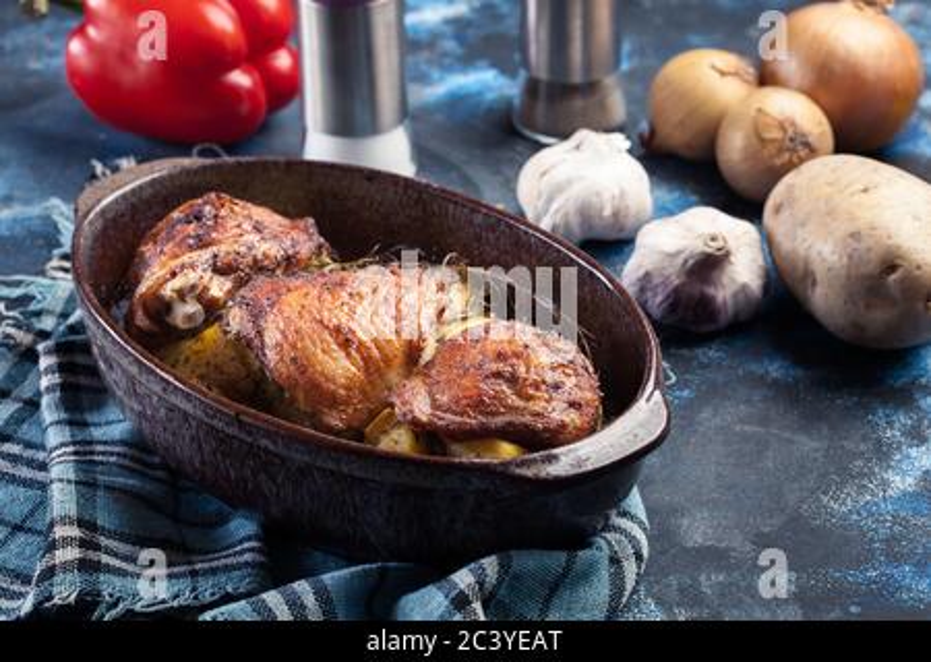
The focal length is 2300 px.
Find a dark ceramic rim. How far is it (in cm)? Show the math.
Position in the image: (536, 468)
Edges: (73, 253), (669, 423)
Apparent span = sqrt((669 - 73)**2 + (423 - 253)**2) = 620 px
True span ~ 20.4 cm
Depth = focal length * true span / apparent span = 2300 * 20.4 / 620 = 75.7 cm
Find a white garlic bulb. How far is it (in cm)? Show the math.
Position in the image: (698, 269)
Edges: (623, 272), (764, 269)
Apparent span = sqrt((764 - 623)**2 + (272 - 269)**2) = 141 px
True span ~ 5.9 cm
Depth = focal length * true span / apparent span = 2300 * 5.9 / 141 = 96.2 cm
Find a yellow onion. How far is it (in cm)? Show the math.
Position in the image: (770, 139)
Edges: (725, 174), (816, 104)
Apparent span = sqrt((816 - 725)**2 + (174 - 104)**2) = 115 px
True span ~ 5.3 cm
Depth = focal length * true span / apparent span = 2300 * 5.3 / 115 = 106.0 cm
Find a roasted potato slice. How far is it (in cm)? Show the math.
Position in the image: (216, 365)
Edges: (170, 344), (261, 385)
Apparent span = sqrt((261 - 170)**2 + (385 - 344)**2) = 100 px
True span ~ 3.5 cm
Depth = focal length * true span / apparent span = 2300 * 3.5 / 100 = 80.5 cm
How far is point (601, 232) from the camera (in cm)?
103.6
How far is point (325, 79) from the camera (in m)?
1.047
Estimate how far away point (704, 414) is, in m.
0.915
